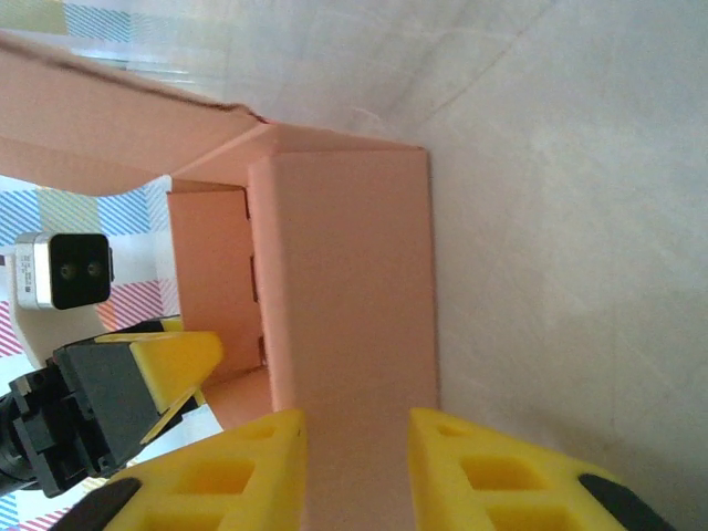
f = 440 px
does the gripper's pointing line pass within 2cm of the paper box at (x=303, y=238)
Answer yes or no.
Answer:
no
What forward distance along the tool axis separates the fingertips from the paper box at (x=303, y=238)? Reply in plain English.
Answer:
1.8cm along the approach axis.
